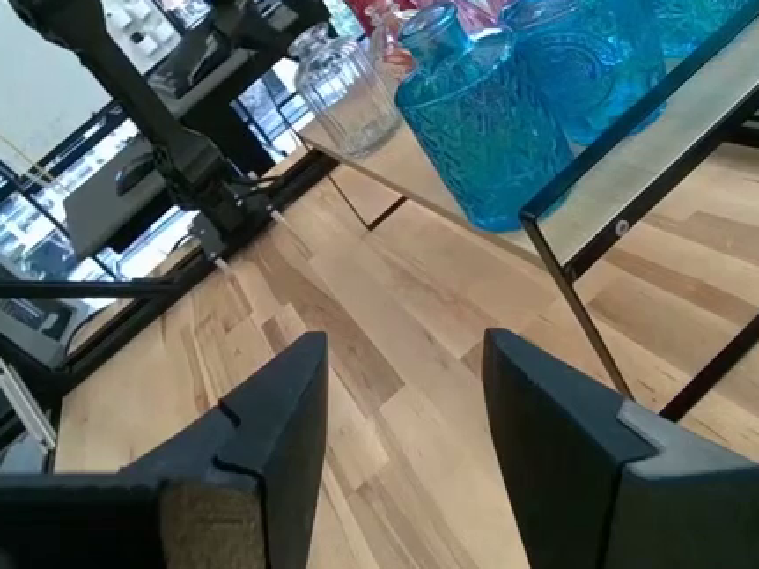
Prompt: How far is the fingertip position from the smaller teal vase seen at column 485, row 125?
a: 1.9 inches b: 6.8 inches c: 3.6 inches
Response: b

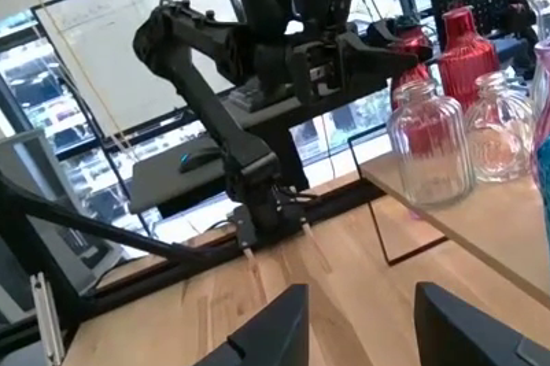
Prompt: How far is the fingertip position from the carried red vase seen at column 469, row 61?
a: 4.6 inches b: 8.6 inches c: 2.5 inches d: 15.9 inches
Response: d

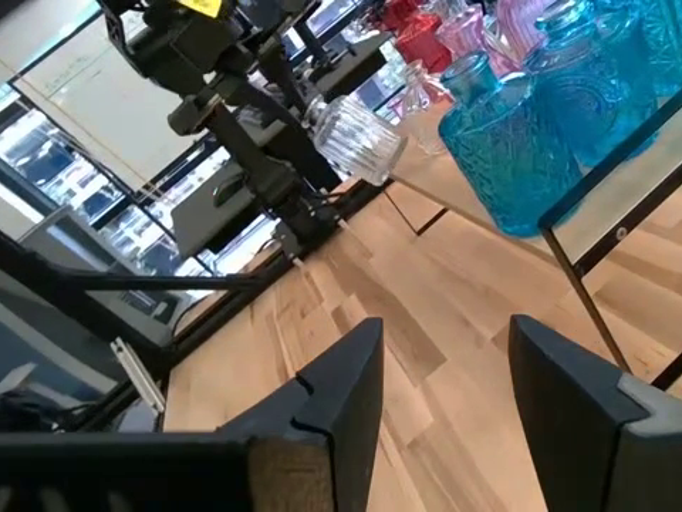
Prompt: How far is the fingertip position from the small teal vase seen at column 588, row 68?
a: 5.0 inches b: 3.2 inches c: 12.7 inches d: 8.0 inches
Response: d

